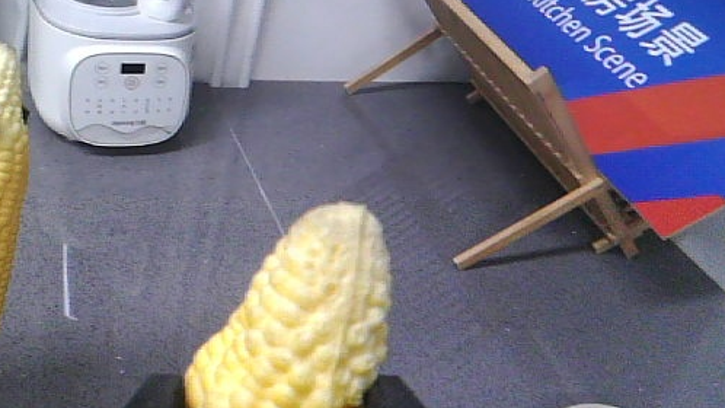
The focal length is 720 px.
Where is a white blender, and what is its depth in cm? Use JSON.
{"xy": [109, 31], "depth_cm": 83.4}
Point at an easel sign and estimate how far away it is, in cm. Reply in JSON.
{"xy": [631, 16], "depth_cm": 95.6}
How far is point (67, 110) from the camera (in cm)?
88.7
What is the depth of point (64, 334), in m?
0.703
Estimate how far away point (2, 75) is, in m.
0.288
